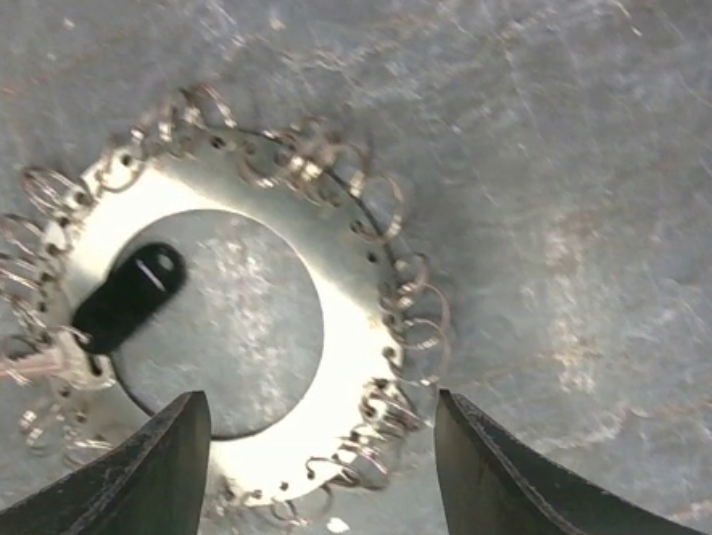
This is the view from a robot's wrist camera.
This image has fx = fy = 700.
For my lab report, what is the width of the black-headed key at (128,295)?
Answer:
0.8in
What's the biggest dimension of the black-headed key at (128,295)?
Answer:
1.9in
